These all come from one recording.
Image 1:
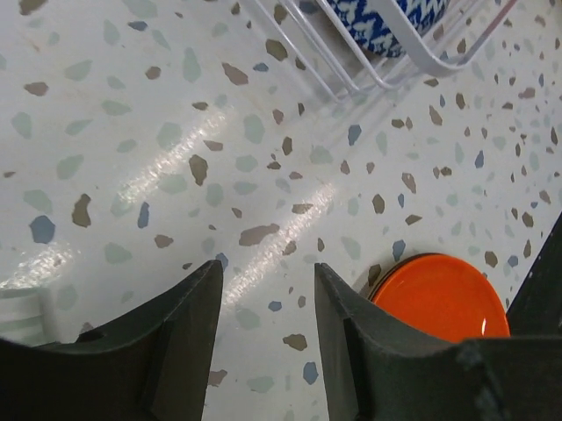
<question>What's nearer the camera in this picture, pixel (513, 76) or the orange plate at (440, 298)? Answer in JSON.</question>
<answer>{"estimate": "orange plate at (440, 298)"}</answer>
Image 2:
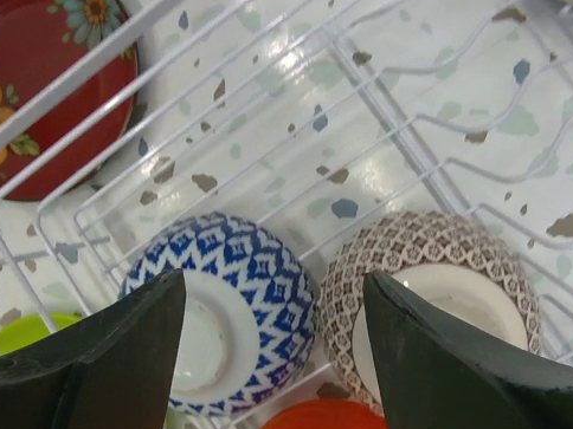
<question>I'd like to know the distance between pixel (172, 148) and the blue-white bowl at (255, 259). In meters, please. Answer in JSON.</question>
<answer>{"estimate_m": 0.108}</answer>
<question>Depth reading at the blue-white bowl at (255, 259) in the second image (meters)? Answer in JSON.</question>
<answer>{"estimate_m": 0.237}</answer>
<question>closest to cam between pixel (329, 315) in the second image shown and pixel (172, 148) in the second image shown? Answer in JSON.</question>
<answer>{"estimate": "pixel (329, 315) in the second image shown"}</answer>
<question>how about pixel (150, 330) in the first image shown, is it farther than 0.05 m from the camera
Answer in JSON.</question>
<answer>{"estimate": true}</answer>
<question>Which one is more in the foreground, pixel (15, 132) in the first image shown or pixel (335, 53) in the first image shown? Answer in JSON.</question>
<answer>{"estimate": "pixel (15, 132) in the first image shown"}</answer>
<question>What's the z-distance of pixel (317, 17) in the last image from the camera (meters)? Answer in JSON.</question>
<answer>{"estimate_m": 0.286}</answer>
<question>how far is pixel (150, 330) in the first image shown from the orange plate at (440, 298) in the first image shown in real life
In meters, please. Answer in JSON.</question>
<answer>{"estimate_m": 0.268}</answer>
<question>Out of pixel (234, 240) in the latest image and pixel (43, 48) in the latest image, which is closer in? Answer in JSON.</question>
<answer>{"estimate": "pixel (234, 240) in the latest image"}</answer>
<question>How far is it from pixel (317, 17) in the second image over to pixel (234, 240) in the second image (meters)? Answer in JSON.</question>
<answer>{"estimate_m": 0.149}</answer>
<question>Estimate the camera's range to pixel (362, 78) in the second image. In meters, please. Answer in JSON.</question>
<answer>{"estimate_m": 0.283}</answer>
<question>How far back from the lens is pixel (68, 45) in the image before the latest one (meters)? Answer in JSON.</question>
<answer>{"estimate_m": 0.204}</answer>
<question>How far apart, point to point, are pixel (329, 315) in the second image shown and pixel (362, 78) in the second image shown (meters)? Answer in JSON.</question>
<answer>{"estimate_m": 0.143}</answer>
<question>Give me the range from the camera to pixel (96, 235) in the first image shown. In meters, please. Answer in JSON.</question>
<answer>{"estimate_m": 0.202}</answer>
